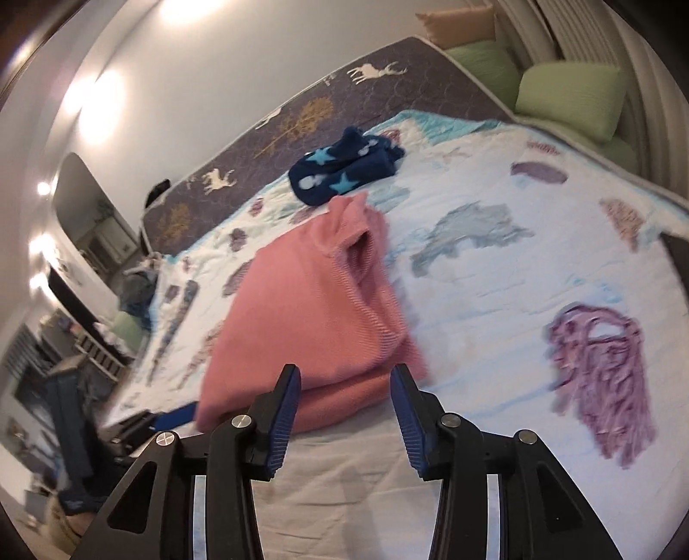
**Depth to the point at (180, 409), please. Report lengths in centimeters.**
20.8

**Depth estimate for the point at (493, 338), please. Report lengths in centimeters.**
13.8

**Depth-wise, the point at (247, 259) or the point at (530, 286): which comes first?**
point at (530, 286)

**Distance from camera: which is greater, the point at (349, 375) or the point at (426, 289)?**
point at (426, 289)

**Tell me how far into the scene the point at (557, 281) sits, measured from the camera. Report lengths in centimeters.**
14.5

